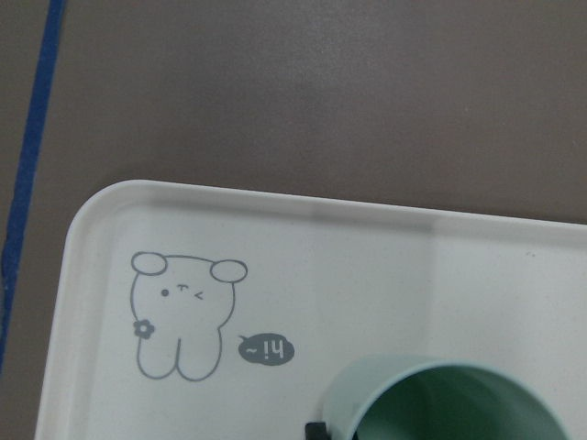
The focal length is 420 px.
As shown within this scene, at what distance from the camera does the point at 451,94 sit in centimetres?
24.3

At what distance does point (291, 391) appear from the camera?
0.218 metres

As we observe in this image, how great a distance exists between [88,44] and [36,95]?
4.0cm

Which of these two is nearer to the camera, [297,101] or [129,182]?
[129,182]

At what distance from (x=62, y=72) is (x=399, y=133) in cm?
19.0

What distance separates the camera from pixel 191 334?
218 millimetres

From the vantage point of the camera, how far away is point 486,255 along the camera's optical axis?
0.755 ft

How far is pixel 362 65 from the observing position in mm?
242

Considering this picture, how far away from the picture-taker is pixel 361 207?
0.228 m

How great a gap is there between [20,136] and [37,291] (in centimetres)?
8.5

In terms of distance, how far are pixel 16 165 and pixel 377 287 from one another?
20.4 centimetres

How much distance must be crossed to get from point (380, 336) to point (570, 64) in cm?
19.5

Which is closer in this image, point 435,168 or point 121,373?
point 121,373

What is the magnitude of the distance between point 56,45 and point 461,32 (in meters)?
0.232

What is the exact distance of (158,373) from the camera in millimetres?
215

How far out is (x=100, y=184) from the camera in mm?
228

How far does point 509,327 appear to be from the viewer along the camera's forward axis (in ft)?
0.743

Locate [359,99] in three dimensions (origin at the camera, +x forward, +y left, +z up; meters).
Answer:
(0.240, -0.037, 0.068)

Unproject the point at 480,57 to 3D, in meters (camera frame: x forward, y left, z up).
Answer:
(0.246, -0.109, 0.094)

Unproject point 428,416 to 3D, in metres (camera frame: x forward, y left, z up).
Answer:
(0.211, -0.067, -0.099)
